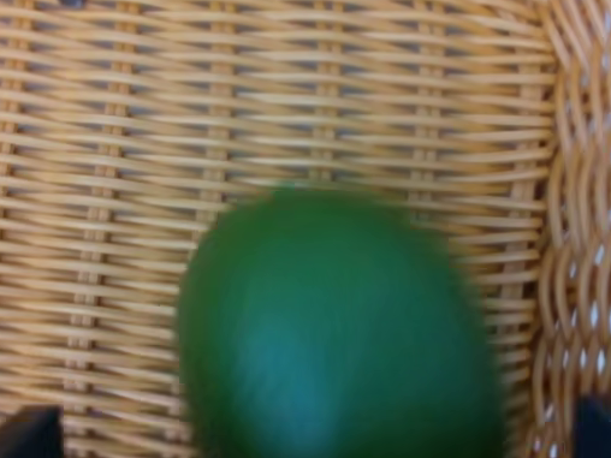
**Question:** how far past the spot at (592, 408) is the spot at (171, 245), depth-wise
Roughly is fine.
**Answer:** 74 millimetres

**Question:** Distance of the spot at (211, 83) from the lens? Roughly is fine.
**Answer:** 186 millimetres

**Question:** distance the spot at (135, 376) and the spot at (78, 13)
Roughly is fine.
**Answer:** 92 millimetres

